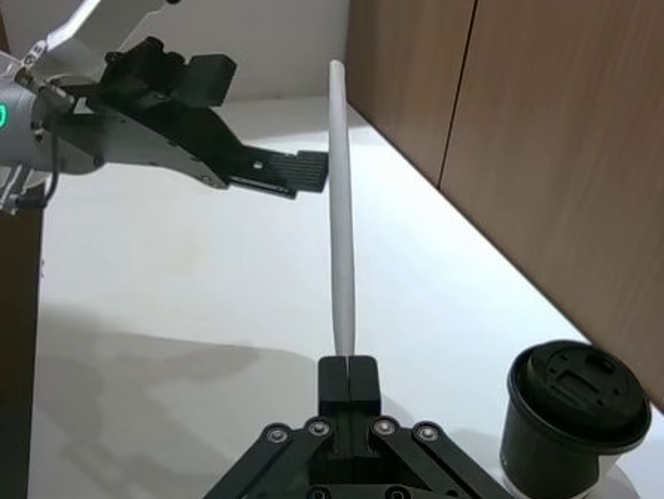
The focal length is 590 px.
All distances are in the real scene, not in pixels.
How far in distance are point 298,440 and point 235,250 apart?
0.51 meters

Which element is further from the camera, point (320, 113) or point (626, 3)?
point (320, 113)

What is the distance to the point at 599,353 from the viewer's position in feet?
1.34

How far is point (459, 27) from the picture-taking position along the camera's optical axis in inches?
27.66

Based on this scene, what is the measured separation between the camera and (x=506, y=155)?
2.162 feet

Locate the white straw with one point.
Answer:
(340, 215)

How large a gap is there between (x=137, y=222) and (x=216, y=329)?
0.21 m

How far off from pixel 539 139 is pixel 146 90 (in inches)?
18.29

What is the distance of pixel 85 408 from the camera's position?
46.1 centimetres

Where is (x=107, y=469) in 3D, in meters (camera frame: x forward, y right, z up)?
(0.420, -0.163, -0.161)

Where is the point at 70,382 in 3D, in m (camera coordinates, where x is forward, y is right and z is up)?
(0.481, -0.219, -0.111)

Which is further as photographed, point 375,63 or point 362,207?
point 375,63

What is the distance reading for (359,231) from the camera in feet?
2.30

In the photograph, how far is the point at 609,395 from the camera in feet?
1.24

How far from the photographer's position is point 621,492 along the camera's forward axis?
0.44 meters

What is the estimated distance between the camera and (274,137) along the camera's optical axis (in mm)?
903

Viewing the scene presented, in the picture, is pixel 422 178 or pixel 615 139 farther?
pixel 422 178

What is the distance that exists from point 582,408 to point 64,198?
612 millimetres
